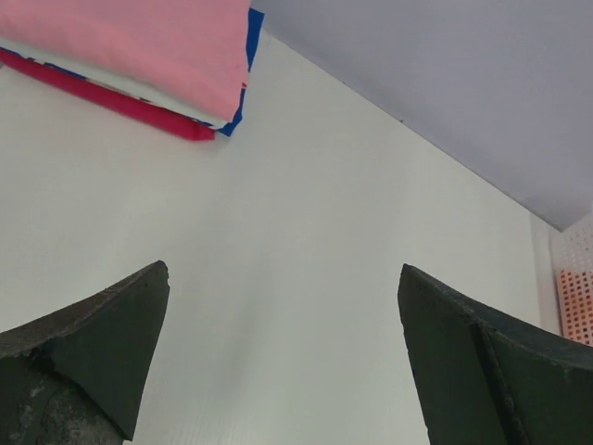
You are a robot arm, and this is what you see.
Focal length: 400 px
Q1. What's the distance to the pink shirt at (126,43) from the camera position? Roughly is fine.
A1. about 35 cm

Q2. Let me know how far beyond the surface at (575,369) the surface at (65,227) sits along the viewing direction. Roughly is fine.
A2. about 30 cm

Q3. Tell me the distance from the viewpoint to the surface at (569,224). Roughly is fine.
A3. about 82 cm

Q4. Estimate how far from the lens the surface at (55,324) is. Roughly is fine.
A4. about 9 cm

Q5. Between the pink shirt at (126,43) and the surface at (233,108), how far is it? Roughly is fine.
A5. about 11 cm

